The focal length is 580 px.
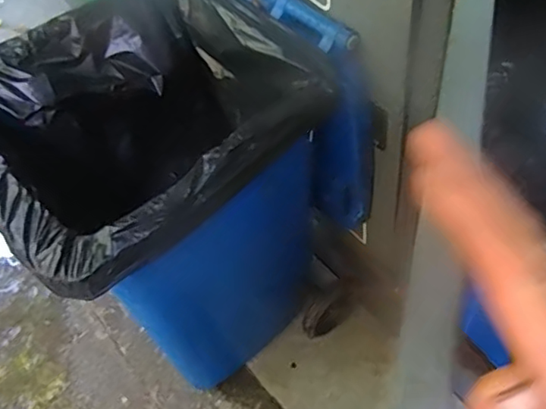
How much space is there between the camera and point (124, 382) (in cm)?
146.3

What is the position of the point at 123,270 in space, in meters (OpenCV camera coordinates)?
(-0.185, 0.083, 0.738)

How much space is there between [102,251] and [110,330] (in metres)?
0.903

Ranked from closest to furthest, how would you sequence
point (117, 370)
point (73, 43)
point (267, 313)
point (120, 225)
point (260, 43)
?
point (120, 225) < point (260, 43) < point (73, 43) < point (267, 313) < point (117, 370)

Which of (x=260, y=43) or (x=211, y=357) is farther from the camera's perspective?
(x=211, y=357)

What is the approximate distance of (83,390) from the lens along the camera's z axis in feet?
4.842

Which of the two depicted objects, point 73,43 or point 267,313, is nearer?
point 73,43

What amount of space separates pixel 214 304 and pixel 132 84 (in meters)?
0.545

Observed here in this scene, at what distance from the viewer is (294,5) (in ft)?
3.045

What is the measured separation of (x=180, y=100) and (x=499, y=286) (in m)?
1.016

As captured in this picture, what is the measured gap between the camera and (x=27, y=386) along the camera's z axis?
1503 millimetres

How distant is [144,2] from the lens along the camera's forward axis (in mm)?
1019

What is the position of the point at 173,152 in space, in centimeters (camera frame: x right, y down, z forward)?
(-20.4, -10.8, 121.0)

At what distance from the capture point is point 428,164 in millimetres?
176

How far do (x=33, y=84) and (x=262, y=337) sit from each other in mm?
733

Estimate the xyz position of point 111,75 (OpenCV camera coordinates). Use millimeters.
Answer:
(-279, -227, 1028)

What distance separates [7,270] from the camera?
1738 millimetres

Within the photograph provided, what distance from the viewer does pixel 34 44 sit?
96.4 cm

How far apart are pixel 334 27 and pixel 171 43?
32.5 centimetres

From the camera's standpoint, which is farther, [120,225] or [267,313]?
[267,313]

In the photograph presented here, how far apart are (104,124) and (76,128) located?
51 mm

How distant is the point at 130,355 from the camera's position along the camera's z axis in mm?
1495

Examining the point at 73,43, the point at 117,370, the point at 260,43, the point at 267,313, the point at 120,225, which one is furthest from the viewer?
the point at 117,370
